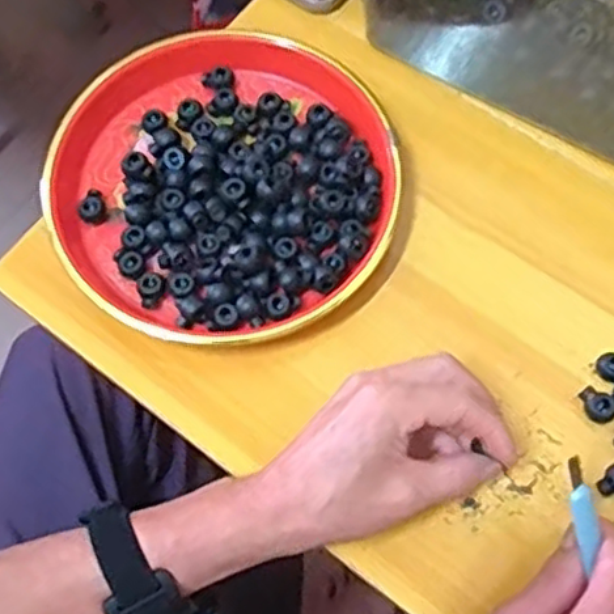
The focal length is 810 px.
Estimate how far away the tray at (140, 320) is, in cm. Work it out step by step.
Edge pixels: (39, 187), (402, 187)
Real size: about 23.9 cm
Size in pixels = 402 - 39 = 363 px
Depth = focal length * real size / size in pixels = 810 * 23.9 / 363 = 53.3 cm
